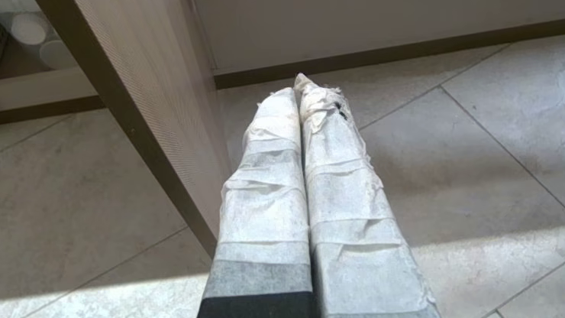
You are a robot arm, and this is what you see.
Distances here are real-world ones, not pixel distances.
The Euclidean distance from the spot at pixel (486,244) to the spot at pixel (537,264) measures 6.9 cm.
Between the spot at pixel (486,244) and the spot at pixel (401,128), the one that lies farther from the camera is the spot at pixel (401,128).
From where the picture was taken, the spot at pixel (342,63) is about 90.7 cm away.
